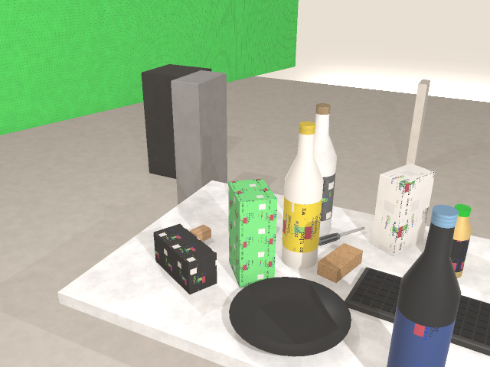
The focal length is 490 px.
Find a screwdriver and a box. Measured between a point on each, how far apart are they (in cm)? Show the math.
Screwdriver: at (335, 236), depth ≈ 111.3 cm
Box: at (252, 230), depth ≈ 91.2 cm
Gap in the image plane ≈ 19.4 cm
Depth gap = 111.3 - 91.2 = 20.1 cm
Straight-line distance = sqrt(gap in the image plane^2 + depth gap^2) = sqrt(19.4^2 + 20.1^2) = 27.9 cm
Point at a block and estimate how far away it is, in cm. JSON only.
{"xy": [202, 232], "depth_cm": 110.5}
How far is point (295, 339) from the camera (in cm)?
82.5
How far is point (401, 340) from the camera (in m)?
0.67
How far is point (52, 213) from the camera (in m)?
2.64
